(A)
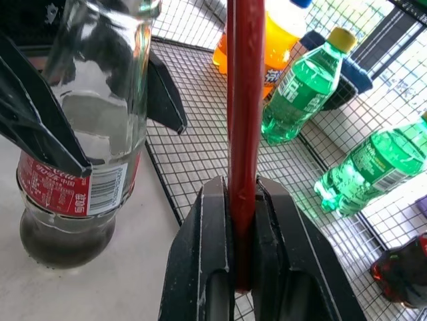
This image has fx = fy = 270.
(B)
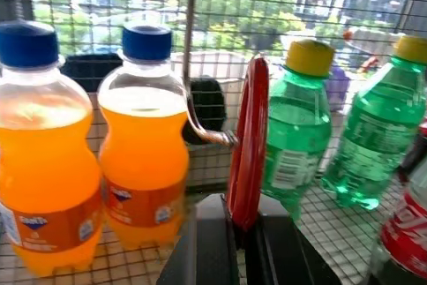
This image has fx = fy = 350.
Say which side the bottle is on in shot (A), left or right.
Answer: right
